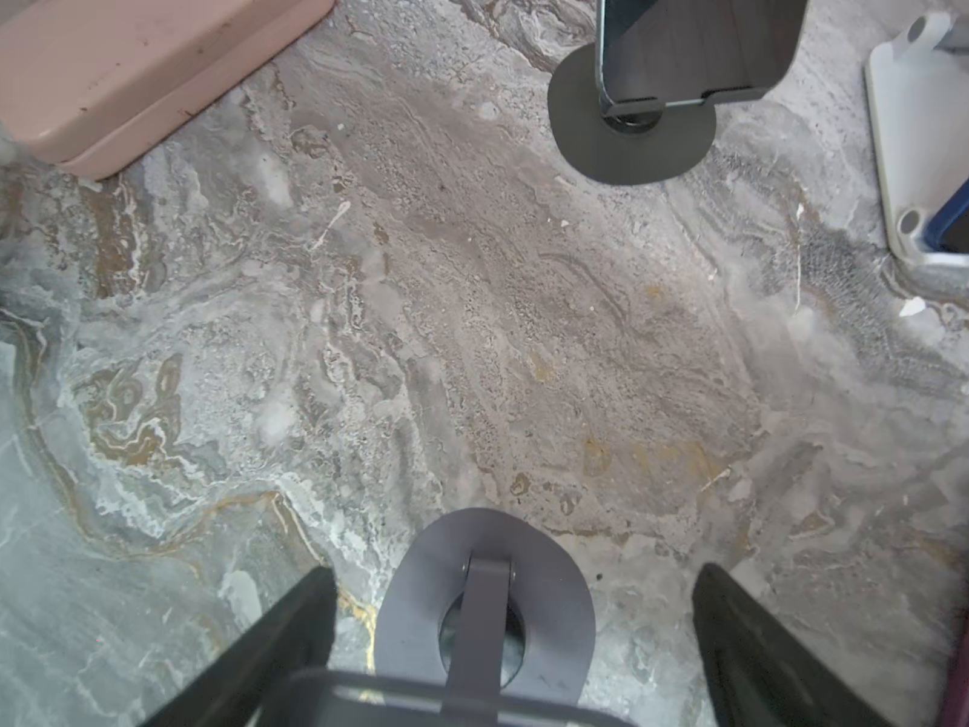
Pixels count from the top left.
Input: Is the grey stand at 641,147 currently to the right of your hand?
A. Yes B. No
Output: A. Yes
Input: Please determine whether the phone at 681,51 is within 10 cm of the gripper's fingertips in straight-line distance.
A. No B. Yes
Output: A. No
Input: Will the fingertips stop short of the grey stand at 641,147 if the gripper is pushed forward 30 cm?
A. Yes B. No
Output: B. No
